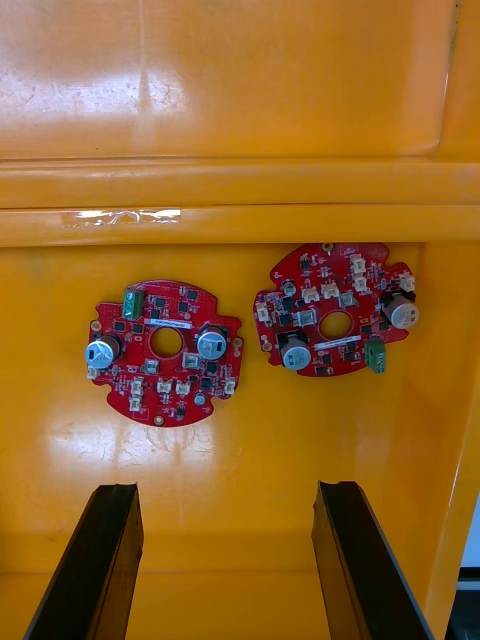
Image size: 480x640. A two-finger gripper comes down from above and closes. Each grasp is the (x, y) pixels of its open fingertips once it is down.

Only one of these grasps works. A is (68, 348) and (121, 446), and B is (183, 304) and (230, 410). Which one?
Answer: B

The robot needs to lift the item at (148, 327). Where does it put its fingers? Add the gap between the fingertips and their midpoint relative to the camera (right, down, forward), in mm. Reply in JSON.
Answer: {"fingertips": [[79, 367], [200, 290]], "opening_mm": 90, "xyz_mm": [-55, 12, 233]}

